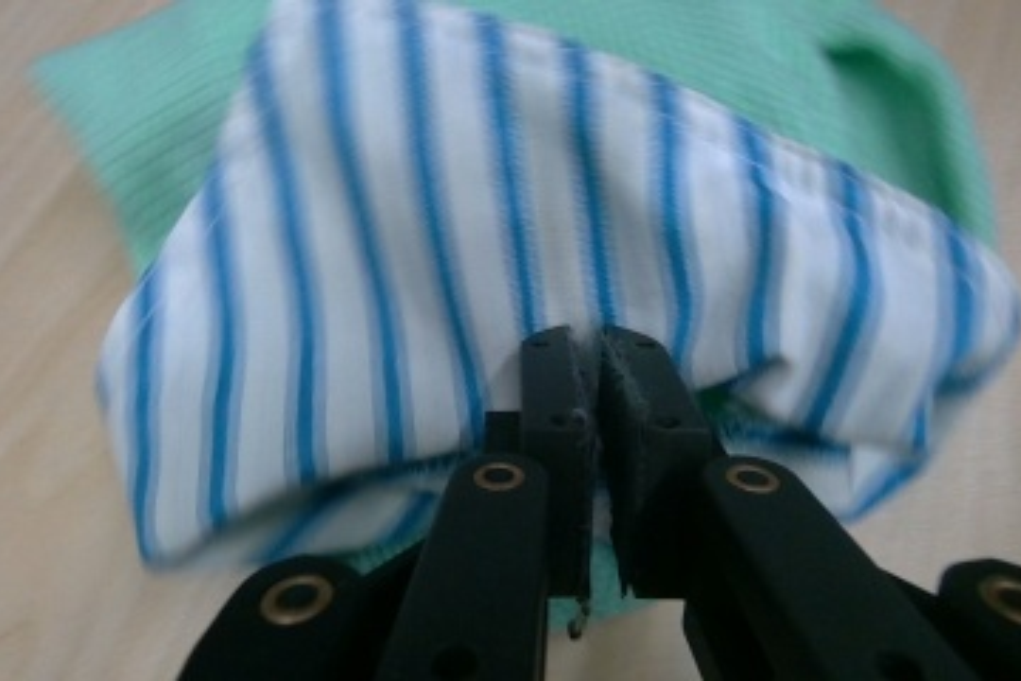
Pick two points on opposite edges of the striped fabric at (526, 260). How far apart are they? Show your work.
Actual size ≈ 12.4 cm
Opposite edges: (135, 289), (953, 229)
Size in the image = √((953 - 135)² + (289 - 229)²) = 820 px
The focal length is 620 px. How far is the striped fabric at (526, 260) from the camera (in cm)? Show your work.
Depth = focal length × actual size / size in the image = 620 × 12.4 / 820 = 9.4 cm
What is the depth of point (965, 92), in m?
0.144
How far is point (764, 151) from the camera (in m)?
0.085
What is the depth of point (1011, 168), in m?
0.137
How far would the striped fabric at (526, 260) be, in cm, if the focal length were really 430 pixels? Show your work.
Depth = focal length × actual size / size in the image = 430 × 12.4 / 820 = 6.5 cm
